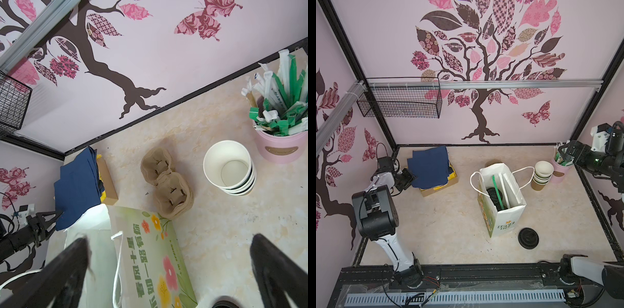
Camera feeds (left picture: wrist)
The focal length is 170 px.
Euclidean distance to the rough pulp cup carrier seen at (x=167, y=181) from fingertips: 41 cm
